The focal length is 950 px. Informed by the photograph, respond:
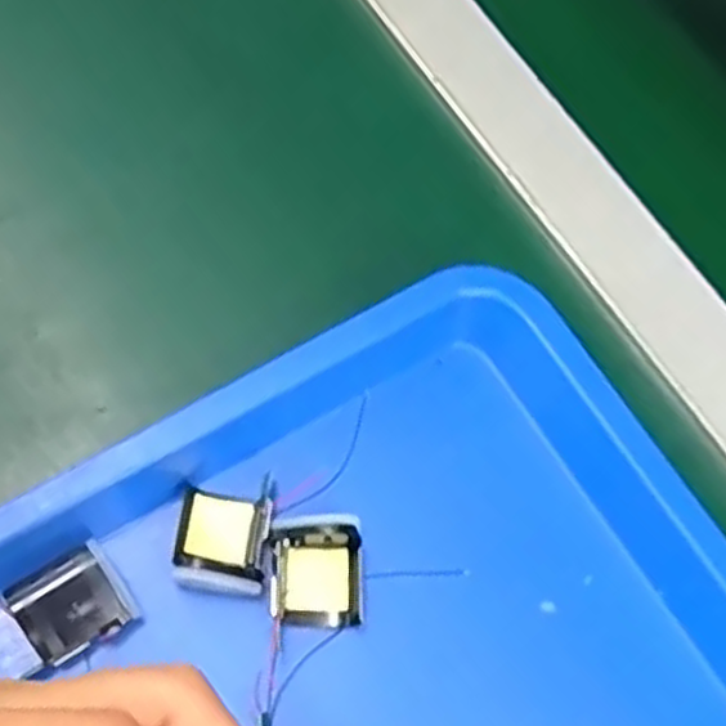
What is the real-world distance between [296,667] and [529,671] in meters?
0.095

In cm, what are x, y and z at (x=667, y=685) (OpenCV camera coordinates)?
(12.1, 12.9, 38.4)

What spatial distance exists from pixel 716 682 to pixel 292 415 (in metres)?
0.201

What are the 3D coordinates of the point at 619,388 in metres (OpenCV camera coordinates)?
(0.111, 0.012, 0.430)

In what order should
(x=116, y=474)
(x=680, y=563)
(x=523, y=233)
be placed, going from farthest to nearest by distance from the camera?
(x=523, y=233), (x=680, y=563), (x=116, y=474)

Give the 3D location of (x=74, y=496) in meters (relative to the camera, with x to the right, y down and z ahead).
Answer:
(-0.112, 0.051, 0.356)

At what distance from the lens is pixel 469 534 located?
15.58 inches

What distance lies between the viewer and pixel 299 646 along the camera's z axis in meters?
0.369

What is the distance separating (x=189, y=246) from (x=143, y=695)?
34.7 centimetres

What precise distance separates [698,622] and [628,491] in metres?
0.059

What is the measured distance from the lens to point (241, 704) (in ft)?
1.183

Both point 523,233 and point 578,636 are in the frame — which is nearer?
point 578,636

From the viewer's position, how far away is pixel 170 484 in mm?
379

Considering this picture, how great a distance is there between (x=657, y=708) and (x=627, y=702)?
11mm

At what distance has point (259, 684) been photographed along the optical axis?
36.3 cm

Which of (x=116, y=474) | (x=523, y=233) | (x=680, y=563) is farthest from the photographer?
(x=523, y=233)

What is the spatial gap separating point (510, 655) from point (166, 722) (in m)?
0.227

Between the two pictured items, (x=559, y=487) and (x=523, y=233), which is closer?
(x=559, y=487)

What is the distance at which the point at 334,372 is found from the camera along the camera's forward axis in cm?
39.9

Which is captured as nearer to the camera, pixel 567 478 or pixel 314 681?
pixel 314 681

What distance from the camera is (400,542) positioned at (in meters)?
0.386

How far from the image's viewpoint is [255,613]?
37.4 cm

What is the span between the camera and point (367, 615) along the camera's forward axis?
1.238ft
